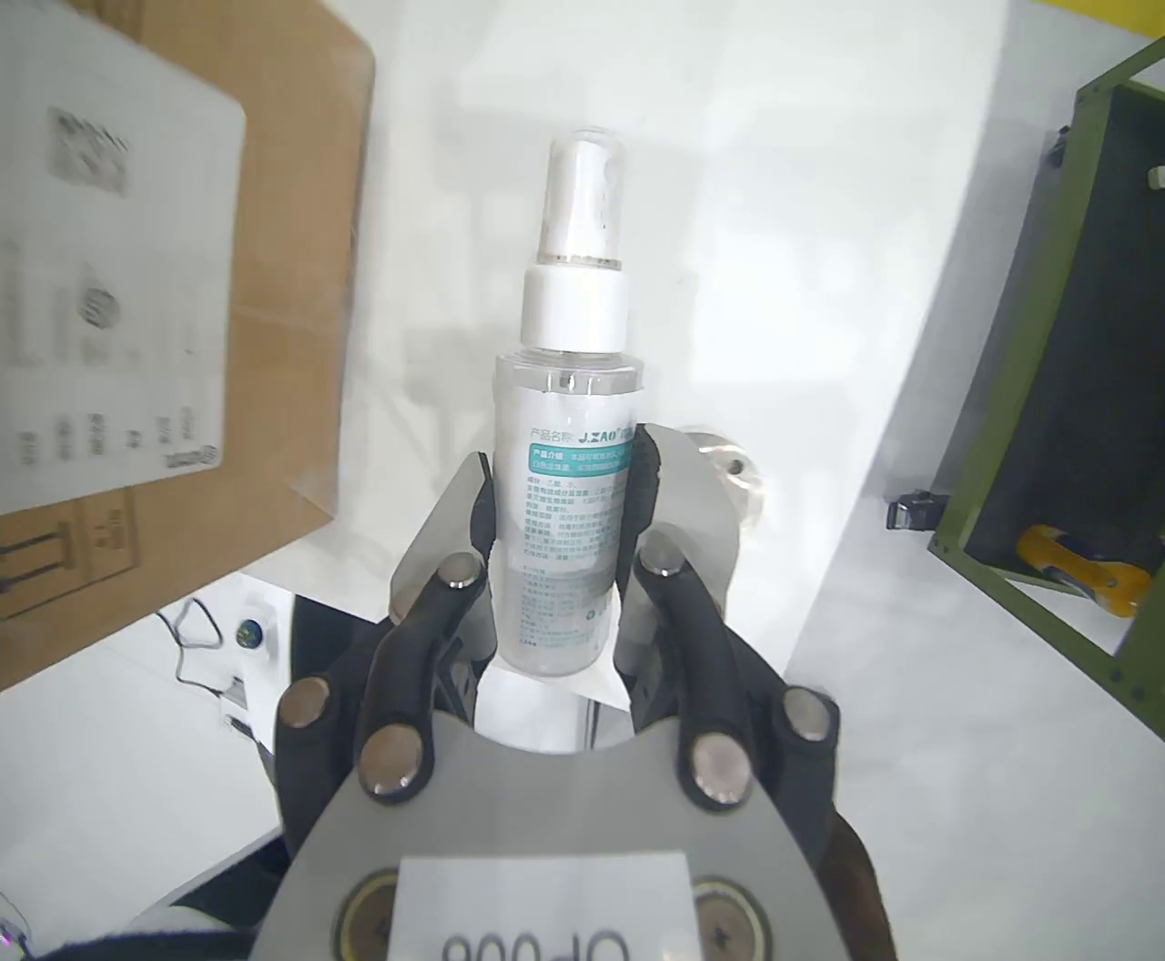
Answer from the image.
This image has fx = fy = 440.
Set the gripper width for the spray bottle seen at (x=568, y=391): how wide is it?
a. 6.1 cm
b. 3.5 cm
b
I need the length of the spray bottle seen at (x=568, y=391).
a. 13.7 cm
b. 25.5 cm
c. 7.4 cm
a
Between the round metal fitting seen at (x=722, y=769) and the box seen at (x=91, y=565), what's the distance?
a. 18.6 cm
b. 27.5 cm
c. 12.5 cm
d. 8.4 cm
a
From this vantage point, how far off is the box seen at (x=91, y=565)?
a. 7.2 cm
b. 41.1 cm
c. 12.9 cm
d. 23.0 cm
c
